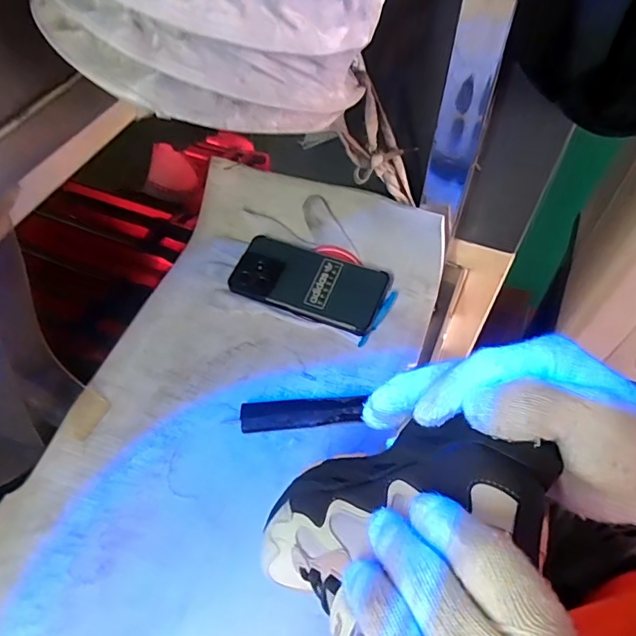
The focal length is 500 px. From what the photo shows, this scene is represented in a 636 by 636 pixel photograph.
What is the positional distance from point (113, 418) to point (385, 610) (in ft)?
1.160

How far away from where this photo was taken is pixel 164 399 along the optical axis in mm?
486

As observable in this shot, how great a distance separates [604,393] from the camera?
9.96 inches

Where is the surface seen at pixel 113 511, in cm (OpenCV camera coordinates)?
(-17.5, 16.5, 42.7)

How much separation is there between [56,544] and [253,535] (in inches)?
6.35

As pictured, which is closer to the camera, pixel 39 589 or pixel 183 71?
pixel 183 71

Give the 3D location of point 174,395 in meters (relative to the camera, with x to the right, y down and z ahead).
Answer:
(-0.140, 0.075, 0.488)

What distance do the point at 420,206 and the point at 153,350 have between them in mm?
309

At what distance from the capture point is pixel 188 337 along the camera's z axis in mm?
526

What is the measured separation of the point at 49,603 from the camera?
38.9 cm

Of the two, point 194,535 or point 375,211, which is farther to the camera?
point 375,211

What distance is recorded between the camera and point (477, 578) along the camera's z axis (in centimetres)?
19.3

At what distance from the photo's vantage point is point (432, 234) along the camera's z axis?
50.0 cm

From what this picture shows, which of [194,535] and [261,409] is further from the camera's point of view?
[261,409]

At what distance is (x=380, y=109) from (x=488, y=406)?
0.859ft

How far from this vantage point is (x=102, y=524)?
1.381ft

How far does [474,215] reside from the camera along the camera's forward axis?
0.539 meters

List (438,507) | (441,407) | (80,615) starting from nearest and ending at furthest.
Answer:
(438,507) < (441,407) < (80,615)

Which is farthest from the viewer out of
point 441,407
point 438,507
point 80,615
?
point 80,615

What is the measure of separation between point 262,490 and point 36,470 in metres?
0.202

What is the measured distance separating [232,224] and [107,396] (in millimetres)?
240

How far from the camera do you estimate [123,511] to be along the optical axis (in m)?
0.427

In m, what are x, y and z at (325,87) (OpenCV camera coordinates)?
(0.005, -0.147, 0.316)
